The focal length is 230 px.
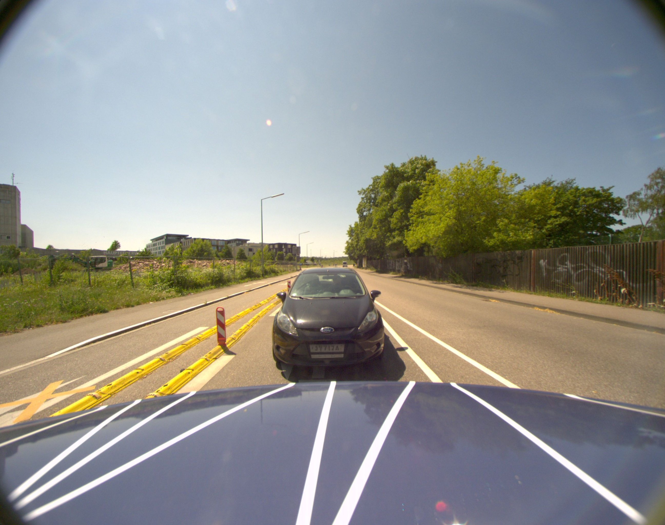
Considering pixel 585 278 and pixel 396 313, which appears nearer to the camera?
pixel 396 313

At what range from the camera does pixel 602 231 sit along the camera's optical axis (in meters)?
41.9

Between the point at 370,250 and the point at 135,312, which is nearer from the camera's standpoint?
the point at 135,312

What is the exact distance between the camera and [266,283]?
65.6 ft

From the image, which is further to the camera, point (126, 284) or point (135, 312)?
point (126, 284)

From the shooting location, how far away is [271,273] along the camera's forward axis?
28.8 metres

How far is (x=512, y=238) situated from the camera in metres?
12.1

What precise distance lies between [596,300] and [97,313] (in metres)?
16.9

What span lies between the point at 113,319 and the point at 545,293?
16417 millimetres

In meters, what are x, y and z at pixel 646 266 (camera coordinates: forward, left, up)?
(7.15, -9.59, -0.04)

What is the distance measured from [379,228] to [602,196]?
157ft

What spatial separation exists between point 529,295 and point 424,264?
35.2 ft

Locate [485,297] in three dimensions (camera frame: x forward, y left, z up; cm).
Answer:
(1070, -696, -149)

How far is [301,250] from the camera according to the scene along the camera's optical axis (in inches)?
1826

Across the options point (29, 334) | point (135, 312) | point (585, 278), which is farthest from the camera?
point (585, 278)

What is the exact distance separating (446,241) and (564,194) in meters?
52.9

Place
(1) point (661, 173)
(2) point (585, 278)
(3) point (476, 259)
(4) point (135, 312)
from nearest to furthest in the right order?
(4) point (135, 312) < (2) point (585, 278) < (3) point (476, 259) < (1) point (661, 173)

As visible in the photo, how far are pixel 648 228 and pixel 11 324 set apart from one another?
8186cm

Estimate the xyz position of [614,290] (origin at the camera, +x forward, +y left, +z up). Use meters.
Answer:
(7.94, -9.53, -0.85)

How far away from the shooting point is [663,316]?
255 inches

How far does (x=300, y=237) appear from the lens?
53.2m

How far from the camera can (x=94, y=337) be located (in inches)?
216

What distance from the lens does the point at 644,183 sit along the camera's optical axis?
155ft
